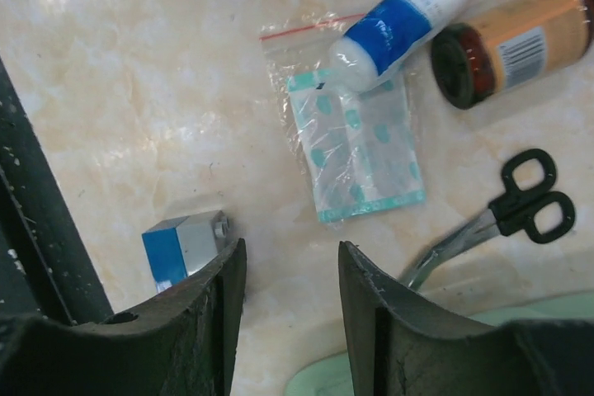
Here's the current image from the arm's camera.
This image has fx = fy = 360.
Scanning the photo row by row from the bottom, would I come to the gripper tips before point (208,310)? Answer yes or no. no
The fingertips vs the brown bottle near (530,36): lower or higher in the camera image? lower
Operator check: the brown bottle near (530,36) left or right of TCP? right
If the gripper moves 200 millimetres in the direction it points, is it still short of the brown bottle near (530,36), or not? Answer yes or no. no
